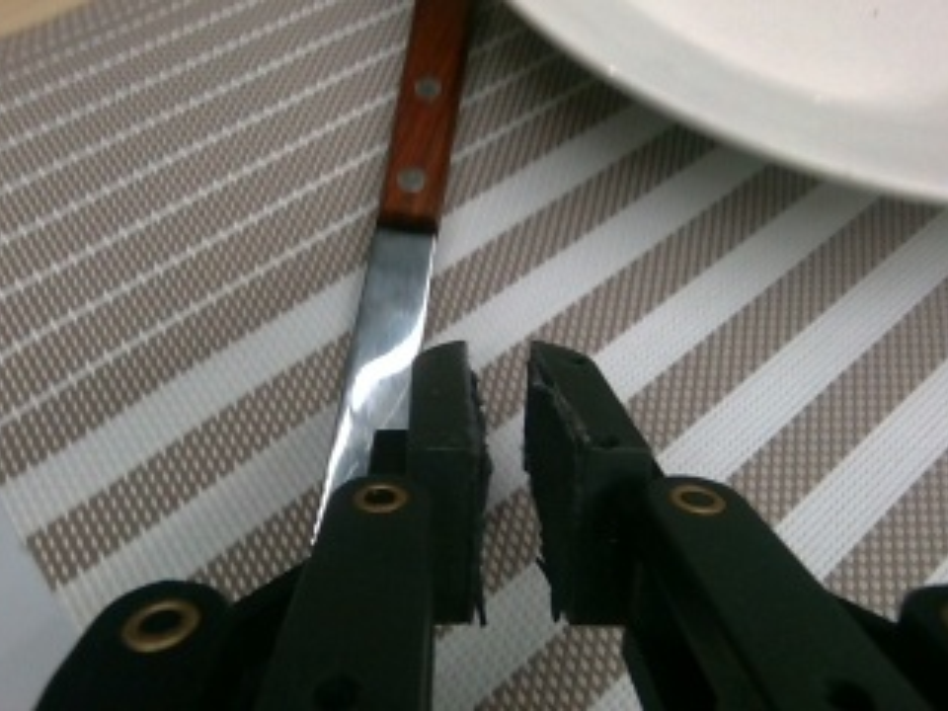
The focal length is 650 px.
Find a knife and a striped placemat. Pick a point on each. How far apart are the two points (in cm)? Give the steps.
Knife: at (386, 342), depth ~ 12.8 cm
Striped placemat: at (117, 167), depth ~ 14.6 cm
Difference across the image ~ 7.5 cm
Depth difference = 14.6 - 12.8 = 1.8 cm
Total distance = sqrt(difference across the image**2 + depth difference**2) = sqrt(7.5**2 + 1.8**2) = 7.7 cm
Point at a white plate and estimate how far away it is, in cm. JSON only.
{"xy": [902, 96], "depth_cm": 15.6}
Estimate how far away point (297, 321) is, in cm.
13.2
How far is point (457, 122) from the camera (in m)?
0.156
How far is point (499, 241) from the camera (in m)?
0.141
